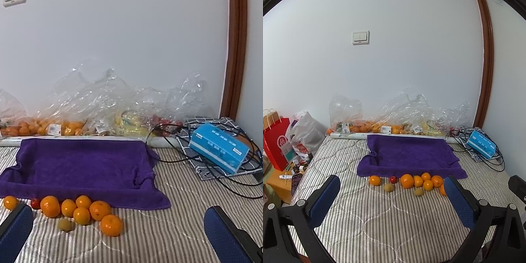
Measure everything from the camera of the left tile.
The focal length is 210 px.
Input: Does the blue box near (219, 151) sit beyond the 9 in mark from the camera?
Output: yep
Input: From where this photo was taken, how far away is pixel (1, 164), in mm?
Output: 510 mm
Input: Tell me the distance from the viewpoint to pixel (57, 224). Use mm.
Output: 351 mm
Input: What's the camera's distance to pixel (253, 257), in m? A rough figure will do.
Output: 0.06 m
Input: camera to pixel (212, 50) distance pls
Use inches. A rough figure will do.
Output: 27 in
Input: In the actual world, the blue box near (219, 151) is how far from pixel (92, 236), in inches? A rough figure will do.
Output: 15 in
